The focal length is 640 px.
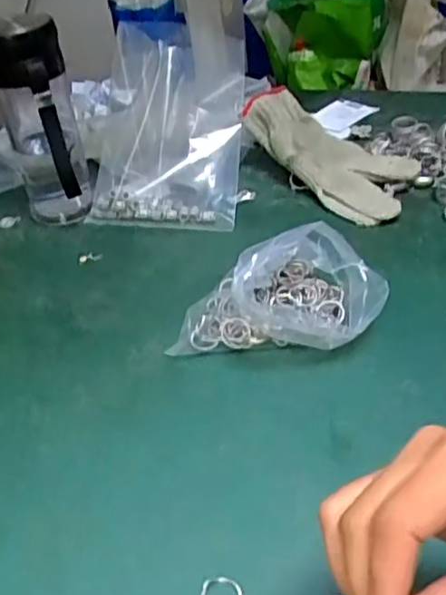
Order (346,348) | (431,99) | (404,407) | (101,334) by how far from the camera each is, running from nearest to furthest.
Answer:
(404,407)
(346,348)
(101,334)
(431,99)

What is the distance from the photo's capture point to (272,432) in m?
0.407

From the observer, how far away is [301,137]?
2.080 ft

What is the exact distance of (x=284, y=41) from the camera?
1.590 meters

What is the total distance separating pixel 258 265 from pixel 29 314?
0.211 meters

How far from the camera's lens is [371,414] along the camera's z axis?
1.297ft

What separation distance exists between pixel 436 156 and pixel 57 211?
1.239 ft

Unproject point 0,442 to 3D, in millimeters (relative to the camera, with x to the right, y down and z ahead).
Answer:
(-146, 95, 423)

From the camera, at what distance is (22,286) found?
551 mm

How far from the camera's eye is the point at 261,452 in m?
0.399

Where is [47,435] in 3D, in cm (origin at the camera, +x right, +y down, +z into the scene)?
(-11.5, 9.1, 42.3)

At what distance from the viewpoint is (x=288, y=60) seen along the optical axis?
1.649 meters

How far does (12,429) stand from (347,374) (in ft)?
0.744

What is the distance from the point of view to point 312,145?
63.2 centimetres

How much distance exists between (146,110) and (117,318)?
237mm

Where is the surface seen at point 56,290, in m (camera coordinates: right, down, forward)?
(-0.141, -0.006, 0.544)

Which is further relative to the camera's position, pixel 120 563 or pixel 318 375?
pixel 318 375

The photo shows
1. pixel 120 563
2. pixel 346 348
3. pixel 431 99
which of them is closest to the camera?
pixel 120 563

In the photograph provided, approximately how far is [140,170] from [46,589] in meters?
0.424

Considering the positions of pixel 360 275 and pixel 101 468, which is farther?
pixel 360 275

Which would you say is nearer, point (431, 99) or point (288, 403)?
point (288, 403)

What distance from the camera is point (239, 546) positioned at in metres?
0.349

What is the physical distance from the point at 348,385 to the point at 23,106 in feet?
1.430
